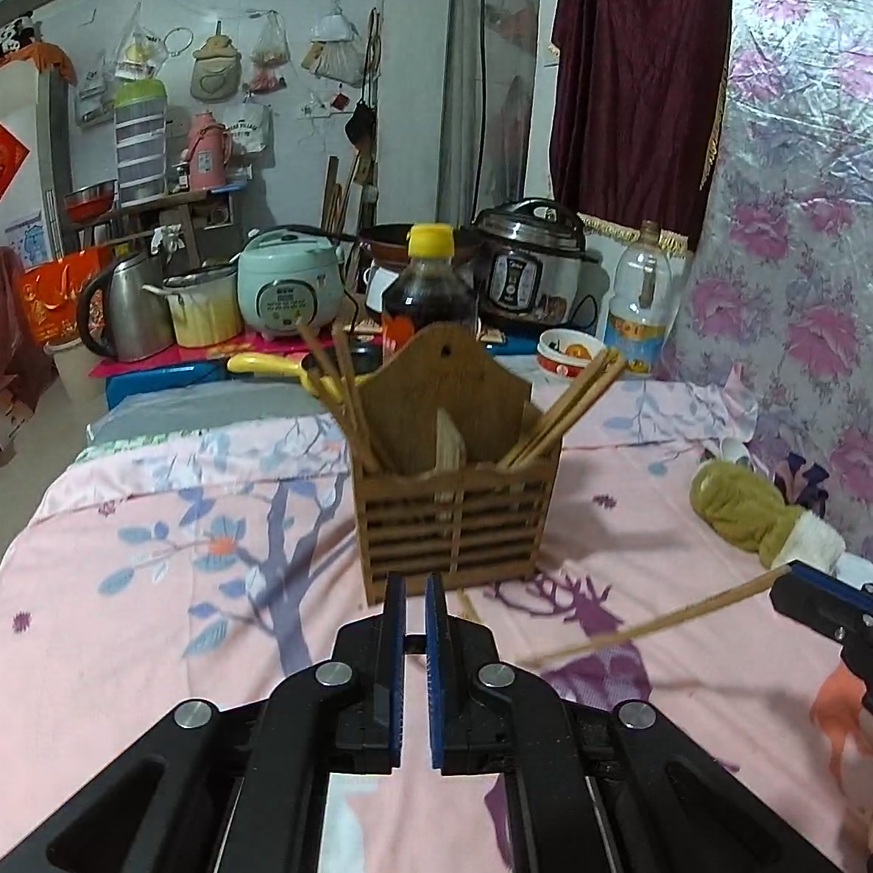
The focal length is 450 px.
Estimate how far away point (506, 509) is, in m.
0.327
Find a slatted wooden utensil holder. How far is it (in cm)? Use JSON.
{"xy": [472, 524], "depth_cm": 32.3}
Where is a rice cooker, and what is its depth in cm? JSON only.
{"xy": [288, 275], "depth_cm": 75.5}
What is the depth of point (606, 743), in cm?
6.5
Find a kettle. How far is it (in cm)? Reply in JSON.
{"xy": [137, 318], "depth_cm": 76.3}
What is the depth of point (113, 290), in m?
0.718
